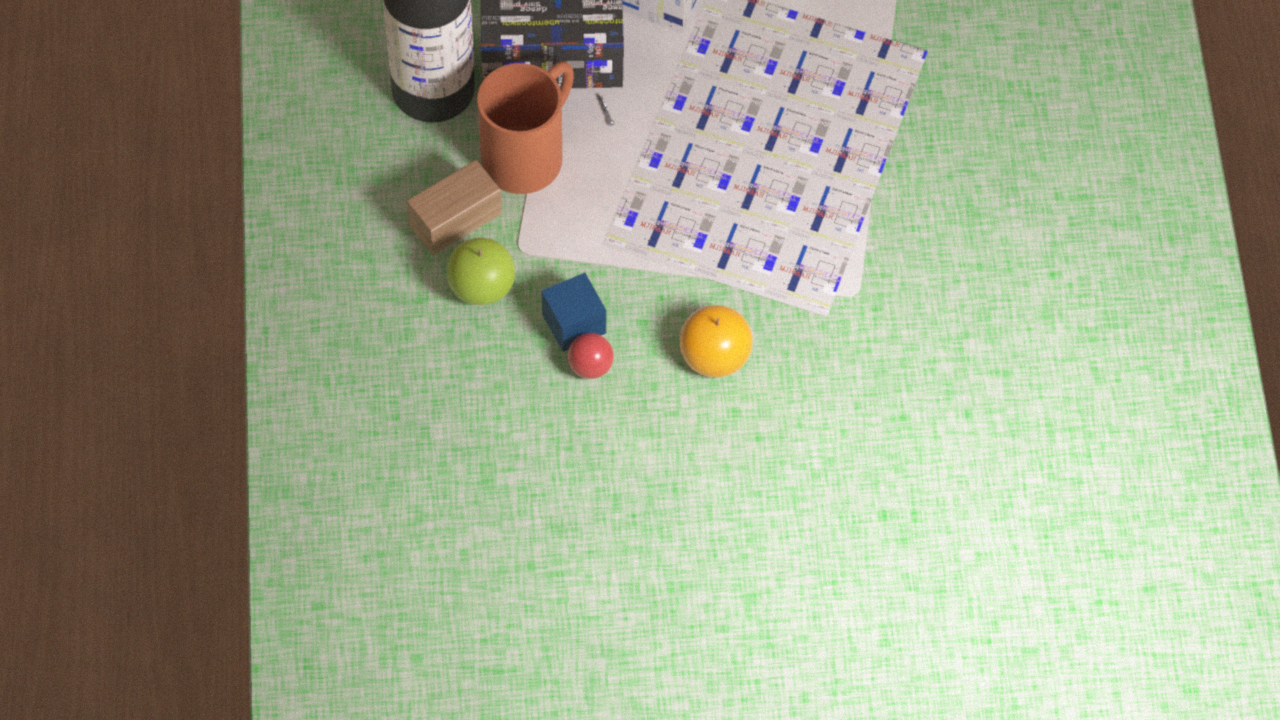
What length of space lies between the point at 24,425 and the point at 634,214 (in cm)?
96.3

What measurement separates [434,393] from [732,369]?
0.848 feet

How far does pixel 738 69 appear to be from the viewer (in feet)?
9.693

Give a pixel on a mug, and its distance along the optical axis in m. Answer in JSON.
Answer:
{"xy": [523, 125], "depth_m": 2.918}

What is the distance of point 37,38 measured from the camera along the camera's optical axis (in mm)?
3781

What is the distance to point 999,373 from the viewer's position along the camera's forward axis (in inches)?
110.72

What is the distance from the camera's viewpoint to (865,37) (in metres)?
2.973

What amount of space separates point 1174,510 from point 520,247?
2.019 ft

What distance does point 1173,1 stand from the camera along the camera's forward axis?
3.000 metres

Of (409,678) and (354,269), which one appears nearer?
(409,678)

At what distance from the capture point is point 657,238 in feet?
9.411

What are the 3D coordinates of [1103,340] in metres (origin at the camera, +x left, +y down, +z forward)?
(-0.406, -0.017, 2.829)

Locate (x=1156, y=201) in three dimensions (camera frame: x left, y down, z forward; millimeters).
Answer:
(-463, -142, 2898)

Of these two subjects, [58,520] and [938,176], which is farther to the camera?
[58,520]

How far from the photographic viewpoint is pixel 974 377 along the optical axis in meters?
2.810

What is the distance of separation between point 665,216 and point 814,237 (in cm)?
13.4

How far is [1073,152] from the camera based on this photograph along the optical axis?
292.1cm

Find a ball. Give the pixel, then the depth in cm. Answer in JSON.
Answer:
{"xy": [590, 356], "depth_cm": 277.1}
